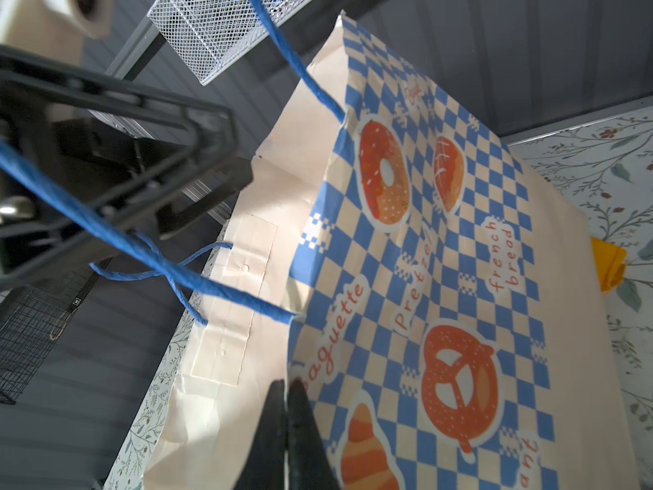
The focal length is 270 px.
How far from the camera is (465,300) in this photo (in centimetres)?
17.1

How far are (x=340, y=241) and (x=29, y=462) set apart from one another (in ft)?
2.730

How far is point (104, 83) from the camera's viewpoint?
75mm

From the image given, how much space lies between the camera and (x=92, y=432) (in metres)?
0.576

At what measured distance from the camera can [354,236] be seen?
0.362 feet

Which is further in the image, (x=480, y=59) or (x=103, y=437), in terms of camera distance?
(x=103, y=437)

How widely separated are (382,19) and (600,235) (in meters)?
0.385

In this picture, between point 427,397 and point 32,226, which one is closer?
point 32,226

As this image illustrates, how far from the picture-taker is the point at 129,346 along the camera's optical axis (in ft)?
2.153

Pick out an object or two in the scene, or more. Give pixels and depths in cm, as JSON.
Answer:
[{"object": "paper bag", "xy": [440, 255], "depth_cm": 16.9}]

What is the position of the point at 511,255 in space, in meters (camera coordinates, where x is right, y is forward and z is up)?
(0.117, 0.198, -0.006)

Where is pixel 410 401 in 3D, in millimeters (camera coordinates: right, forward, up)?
(34, 125, -62)

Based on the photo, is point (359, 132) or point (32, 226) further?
point (359, 132)

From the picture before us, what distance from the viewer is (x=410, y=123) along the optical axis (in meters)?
0.155

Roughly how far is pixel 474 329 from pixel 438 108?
0.131 meters

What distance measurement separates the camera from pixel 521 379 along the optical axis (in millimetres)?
164

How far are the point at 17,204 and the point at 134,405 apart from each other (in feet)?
2.700

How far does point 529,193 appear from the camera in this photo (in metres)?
0.230
